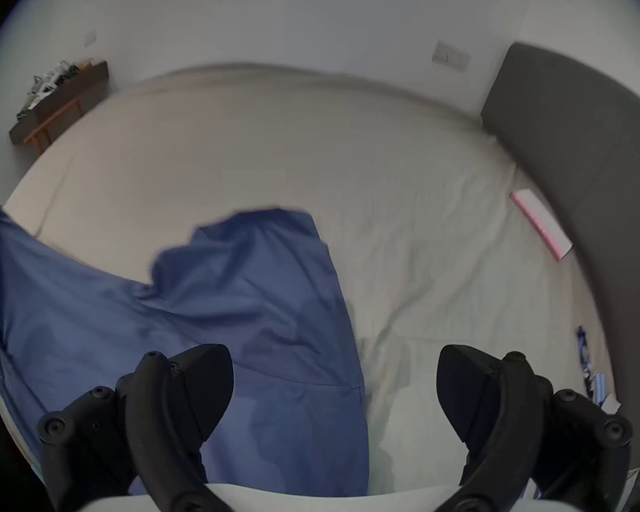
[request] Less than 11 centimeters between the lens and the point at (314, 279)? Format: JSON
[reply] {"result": false}
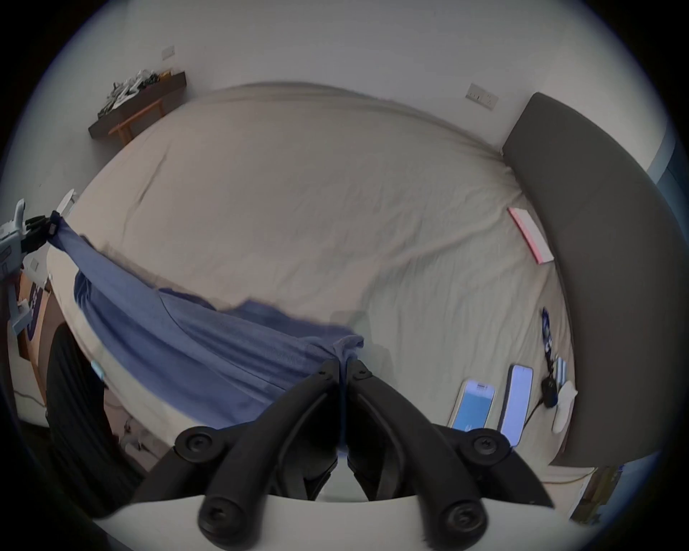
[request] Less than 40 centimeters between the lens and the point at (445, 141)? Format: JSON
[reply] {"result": false}
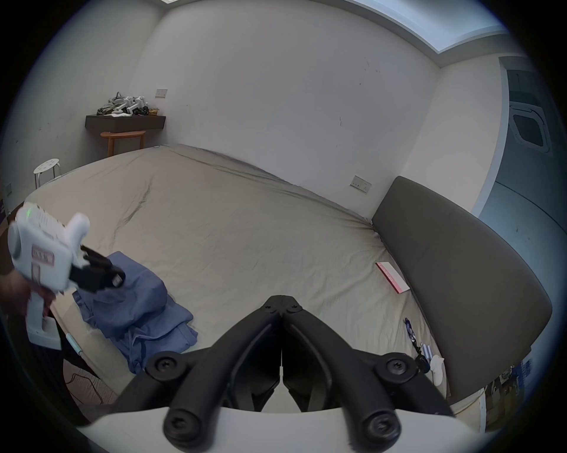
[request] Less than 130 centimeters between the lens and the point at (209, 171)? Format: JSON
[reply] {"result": true}
